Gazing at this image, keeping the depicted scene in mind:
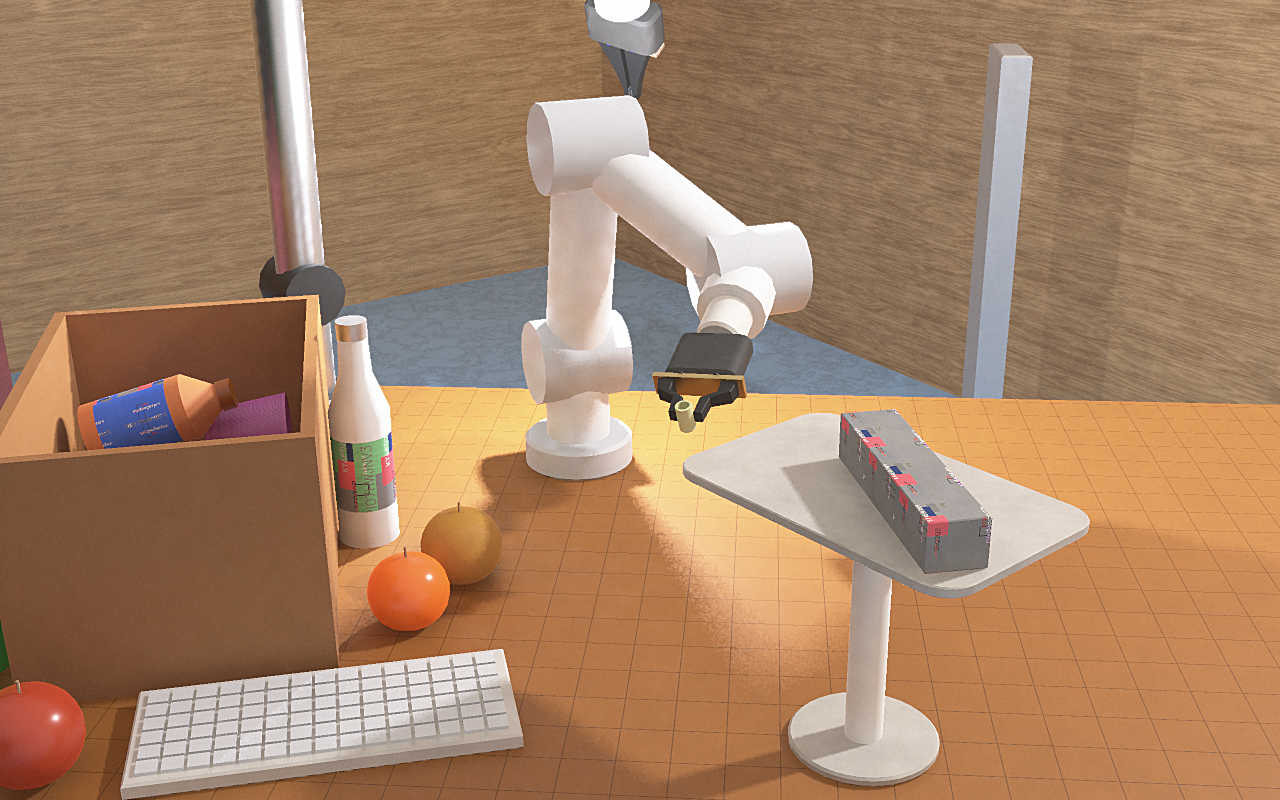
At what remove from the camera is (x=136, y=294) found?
452.2cm

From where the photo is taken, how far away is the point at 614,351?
1560 millimetres

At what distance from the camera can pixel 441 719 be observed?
1.141 m

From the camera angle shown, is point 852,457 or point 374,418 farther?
point 374,418

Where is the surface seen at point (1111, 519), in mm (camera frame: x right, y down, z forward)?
(487, 123, 1489)

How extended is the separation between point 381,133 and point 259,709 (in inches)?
153.17

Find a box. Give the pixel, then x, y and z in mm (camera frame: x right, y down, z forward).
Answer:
(915, 492), at (184, 62, 962)

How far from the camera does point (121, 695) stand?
120.4cm

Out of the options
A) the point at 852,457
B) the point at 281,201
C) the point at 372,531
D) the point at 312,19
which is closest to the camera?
the point at 852,457

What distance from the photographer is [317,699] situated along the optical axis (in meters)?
1.168

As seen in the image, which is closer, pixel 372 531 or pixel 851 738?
pixel 851 738

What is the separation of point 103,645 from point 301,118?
0.675 meters

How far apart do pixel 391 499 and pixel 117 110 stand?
10.847 ft

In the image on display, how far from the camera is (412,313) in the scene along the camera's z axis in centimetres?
487.0

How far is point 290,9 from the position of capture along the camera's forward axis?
1.570m

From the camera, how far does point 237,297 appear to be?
15.476 ft

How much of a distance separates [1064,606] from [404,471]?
28.50 inches

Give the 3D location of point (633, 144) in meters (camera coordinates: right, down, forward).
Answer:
(-0.006, -0.252, 1.424)
